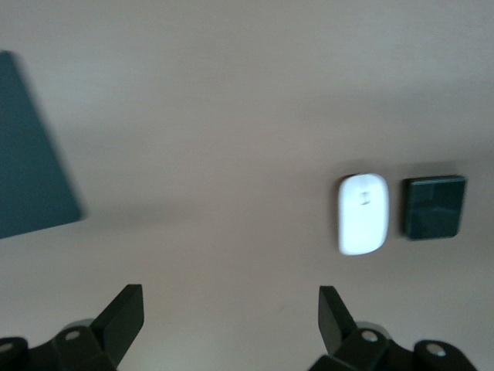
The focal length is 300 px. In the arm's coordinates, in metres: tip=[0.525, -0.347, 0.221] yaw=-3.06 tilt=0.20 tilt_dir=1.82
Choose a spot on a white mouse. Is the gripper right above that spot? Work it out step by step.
White mouse: pixel (364, 195)
Spot straight below the gripper: (234, 187)
Error right in the image ≈ 0.158 m
Error up in the image ≈ -0.008 m
Image right, in the arm's axes = (cos(yaw), sin(yaw)) = (cos(-3.06), sin(-3.06)) = (-0.997, -0.082)
Image up, in the arm's axes = (-sin(yaw), cos(yaw)) = (0.082, -0.997)
Move = error right * image right + error up * image up = 0.158 * (-0.997, -0.082) + (-0.008) * (0.082, -0.997) = (-0.158, -0.005) m
Goal = tip + move = (0.525, -0.347) + (-0.158, -0.005) = (0.367, -0.352) m
Distance to move = sqrt((-0.158)^2 + (-0.005)^2) = 0.158 m
Lined up (within 0.02 m)? 0.158 >= 0.02, so no
